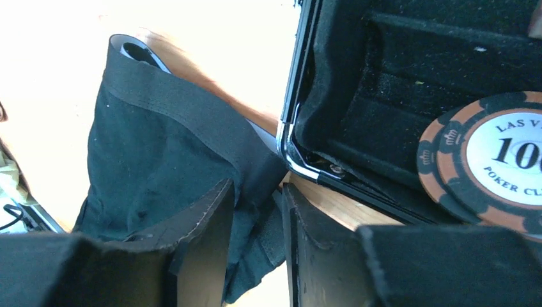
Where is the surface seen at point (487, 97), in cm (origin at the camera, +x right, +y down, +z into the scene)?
(6.4, -1.6, 7.9)

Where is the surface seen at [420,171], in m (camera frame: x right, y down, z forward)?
(0.047, 0.006, 0.085)

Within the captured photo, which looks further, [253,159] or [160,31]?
[160,31]

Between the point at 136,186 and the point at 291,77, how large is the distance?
0.554ft

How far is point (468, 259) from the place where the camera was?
32 millimetres

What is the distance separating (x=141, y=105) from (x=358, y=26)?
137mm

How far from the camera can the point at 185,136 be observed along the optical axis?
0.556 ft

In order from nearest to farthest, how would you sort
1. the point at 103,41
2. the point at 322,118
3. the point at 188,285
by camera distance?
1. the point at 188,285
2. the point at 322,118
3. the point at 103,41

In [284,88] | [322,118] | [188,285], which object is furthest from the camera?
[284,88]

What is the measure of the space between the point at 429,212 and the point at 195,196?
14.0cm

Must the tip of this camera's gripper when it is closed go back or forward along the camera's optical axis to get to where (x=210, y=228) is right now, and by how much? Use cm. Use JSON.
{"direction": "back", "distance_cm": 5.7}

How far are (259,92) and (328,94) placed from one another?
0.205 feet

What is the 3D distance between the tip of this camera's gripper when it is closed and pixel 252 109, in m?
0.041

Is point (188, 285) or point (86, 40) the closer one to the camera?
point (188, 285)

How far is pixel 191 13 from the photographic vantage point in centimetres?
15.1

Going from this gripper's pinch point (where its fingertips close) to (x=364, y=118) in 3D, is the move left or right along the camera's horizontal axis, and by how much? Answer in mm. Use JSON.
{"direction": "right", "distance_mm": 40}

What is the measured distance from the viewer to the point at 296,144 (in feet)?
0.318

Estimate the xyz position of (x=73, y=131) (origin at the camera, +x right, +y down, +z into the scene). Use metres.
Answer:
(-0.211, -0.022, 0.295)

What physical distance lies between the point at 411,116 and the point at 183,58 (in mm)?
131

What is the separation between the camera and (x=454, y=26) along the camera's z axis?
7.3cm

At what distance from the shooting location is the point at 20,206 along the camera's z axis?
517mm

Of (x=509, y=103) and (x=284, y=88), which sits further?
(x=284, y=88)

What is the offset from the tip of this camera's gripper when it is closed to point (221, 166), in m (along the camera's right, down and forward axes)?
(-0.022, -0.009, 0.014)

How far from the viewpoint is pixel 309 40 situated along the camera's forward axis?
0.080m

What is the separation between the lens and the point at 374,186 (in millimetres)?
91

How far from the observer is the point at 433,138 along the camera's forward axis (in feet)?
0.282

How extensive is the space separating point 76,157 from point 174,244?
323 millimetres
